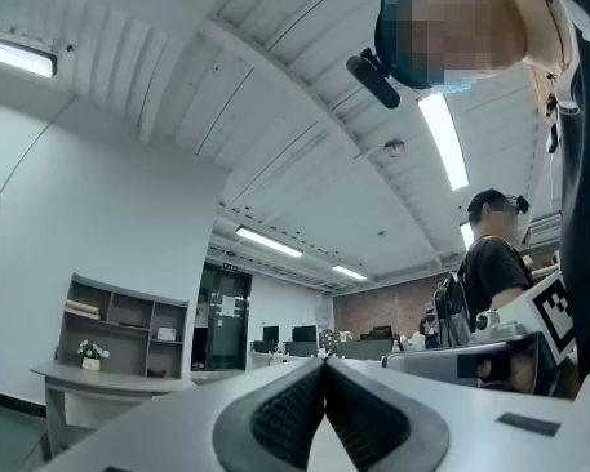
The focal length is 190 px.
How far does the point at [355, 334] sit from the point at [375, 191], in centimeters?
446.9

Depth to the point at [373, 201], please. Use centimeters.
278.7

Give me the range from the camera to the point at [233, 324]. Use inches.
173.0

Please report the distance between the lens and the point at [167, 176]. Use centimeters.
187.7

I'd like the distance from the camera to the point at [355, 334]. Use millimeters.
5169

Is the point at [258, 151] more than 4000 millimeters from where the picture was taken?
no

